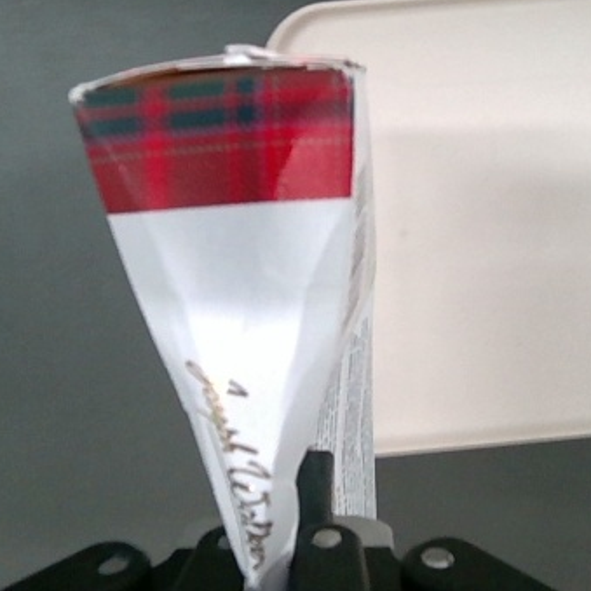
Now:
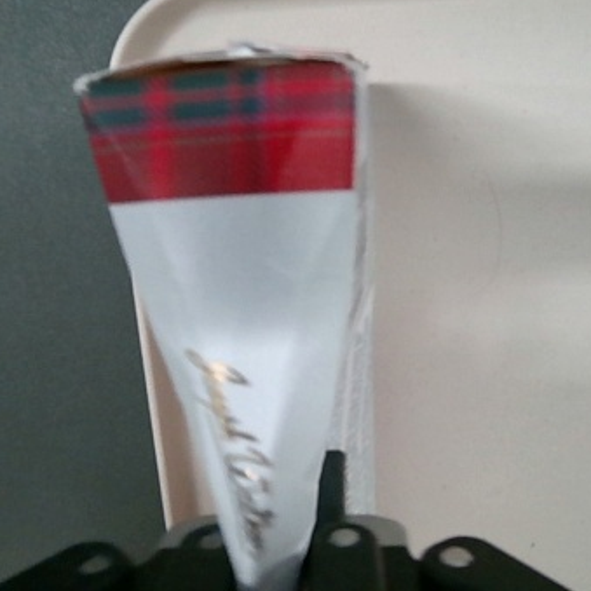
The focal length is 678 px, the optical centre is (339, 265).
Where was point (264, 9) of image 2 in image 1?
[350, 19]
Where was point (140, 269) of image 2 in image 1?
moved
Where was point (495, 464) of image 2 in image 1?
[491, 293]
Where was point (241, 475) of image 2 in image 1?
moved
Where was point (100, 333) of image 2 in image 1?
hidden
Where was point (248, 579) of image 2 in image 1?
moved
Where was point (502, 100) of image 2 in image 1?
[490, 69]
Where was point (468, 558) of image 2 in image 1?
on the gripper
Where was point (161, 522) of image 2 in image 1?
hidden
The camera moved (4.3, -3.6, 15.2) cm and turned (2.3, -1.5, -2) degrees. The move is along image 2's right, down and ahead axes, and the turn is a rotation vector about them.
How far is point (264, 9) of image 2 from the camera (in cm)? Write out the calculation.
Same point in image 1: (350, 19)
Lens distortion: small
Corrected for the turn = (350, 19) rotated by (-2.3, 1.5, 2) degrees = (375, 50)
Parallax in x = 375 - 264 = 111 px
Pixels from centre = 375 - 339 = 36 px
Depth = (focal length * move right - pixels from centre * move ahead) / parallax = (678 * 4.3 - 36 * 15.2) / 111 = (2915.4 - 547.2) / 111 = 2368.2 / 111 = 21.3 cm
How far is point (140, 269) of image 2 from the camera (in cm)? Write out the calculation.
Same point in image 1: it moved, so can't triangulate
Depth ≈ 11.8 cm
